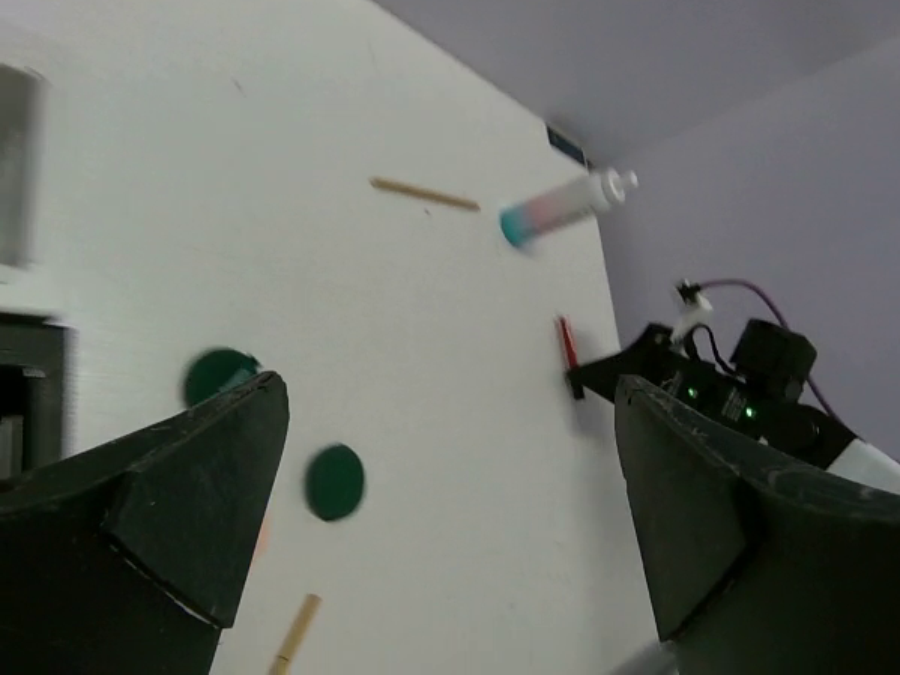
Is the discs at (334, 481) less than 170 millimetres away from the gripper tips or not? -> nope
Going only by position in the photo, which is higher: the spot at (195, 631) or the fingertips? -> the fingertips
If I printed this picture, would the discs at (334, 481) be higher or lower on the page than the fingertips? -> lower
